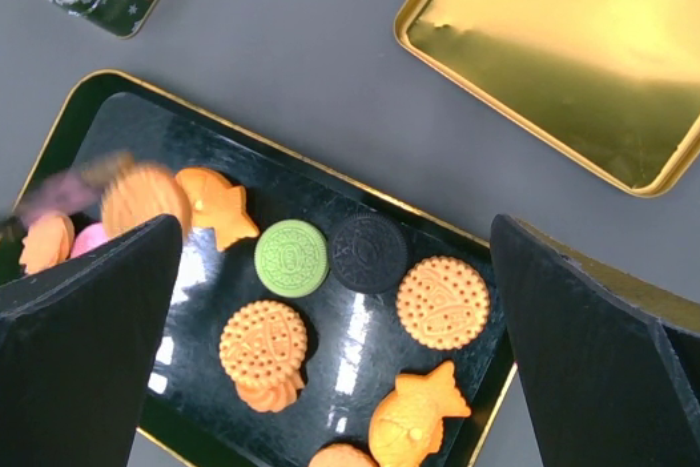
Prompt: Turned a quarter turn clockwise, would the orange fish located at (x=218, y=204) sit above the black disc located at (x=369, y=254) in the picture?
Response: yes

Prompt: Tap the black disc located at (x=369, y=254) on its side nearest the orange fish. Does it scoot left or right as the camera sees it?
Response: right

